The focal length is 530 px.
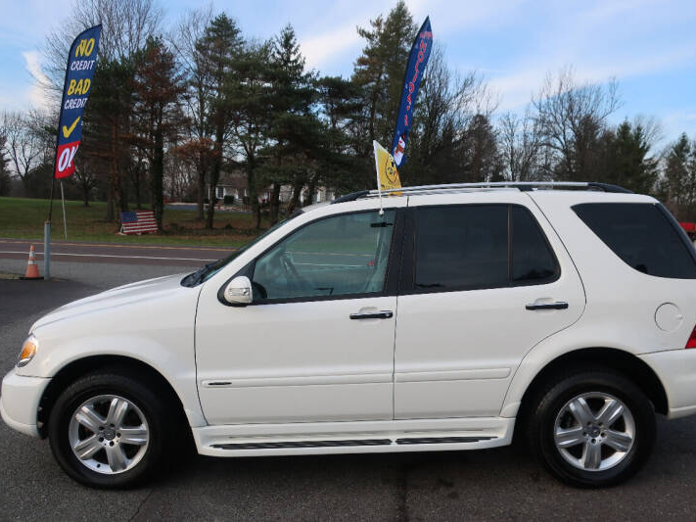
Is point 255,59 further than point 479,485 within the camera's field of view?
Yes

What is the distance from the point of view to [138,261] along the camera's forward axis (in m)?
16.0

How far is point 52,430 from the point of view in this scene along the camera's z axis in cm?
322

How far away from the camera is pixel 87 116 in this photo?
96.0 feet

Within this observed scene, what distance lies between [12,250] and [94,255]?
3.38m

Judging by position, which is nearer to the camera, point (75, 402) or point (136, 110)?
point (75, 402)

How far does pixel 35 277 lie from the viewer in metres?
11.5

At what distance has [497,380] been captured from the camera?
317 cm

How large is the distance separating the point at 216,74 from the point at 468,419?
35804 mm

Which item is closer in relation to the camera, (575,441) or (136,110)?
(575,441)

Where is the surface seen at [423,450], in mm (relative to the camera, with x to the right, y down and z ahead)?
(455, 1139, 3160)

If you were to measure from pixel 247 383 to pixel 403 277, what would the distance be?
1.14 m

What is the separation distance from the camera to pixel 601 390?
10.5ft

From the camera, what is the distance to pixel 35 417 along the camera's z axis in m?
3.27

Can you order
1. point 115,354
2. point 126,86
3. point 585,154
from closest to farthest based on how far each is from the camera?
1. point 115,354
2. point 126,86
3. point 585,154

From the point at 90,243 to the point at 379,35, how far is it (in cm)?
2590

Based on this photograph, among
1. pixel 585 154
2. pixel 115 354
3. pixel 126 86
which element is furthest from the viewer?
pixel 585 154

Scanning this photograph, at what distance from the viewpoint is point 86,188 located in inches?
2160

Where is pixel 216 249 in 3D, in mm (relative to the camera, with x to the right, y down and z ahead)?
(-5282, -474, 21286)

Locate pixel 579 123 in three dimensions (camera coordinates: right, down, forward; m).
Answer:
(19.59, -11.62, 44.22)

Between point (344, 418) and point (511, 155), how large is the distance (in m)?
51.2

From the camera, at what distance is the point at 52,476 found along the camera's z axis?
11.3 ft

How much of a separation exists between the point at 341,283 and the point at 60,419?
1893mm
